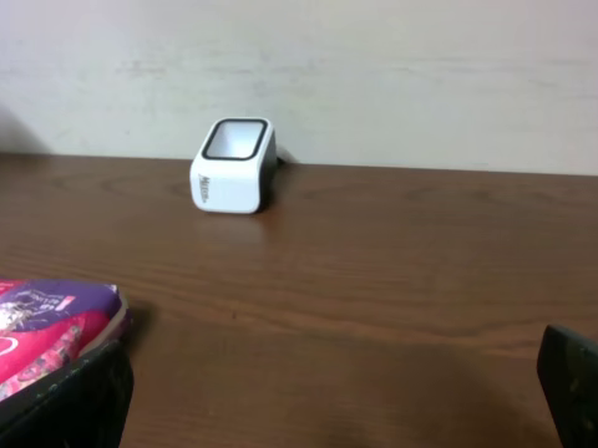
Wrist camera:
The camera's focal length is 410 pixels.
depth of pixel (193, 387) = 29.1 cm
measured depth of pixel (148, 205) = 54.3 cm
pixel (307, 90) range from camera = 57.3 cm
pixel (369, 301) range from camera = 35.4 cm
pixel (592, 191) camera range = 49.7 cm
pixel (280, 152) depth estimate = 63.3 cm
estimated depth of pixel (542, 173) = 54.9 cm
